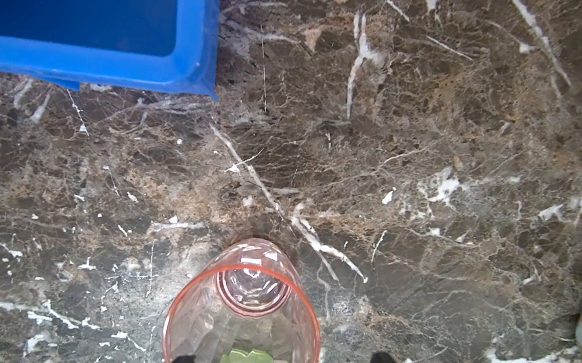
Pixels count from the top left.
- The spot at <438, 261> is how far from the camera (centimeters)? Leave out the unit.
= 24.4
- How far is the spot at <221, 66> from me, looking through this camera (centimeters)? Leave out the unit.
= 22.5
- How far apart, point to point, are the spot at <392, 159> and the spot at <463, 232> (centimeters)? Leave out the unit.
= 8.3
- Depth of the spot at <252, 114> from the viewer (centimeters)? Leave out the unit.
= 22.9
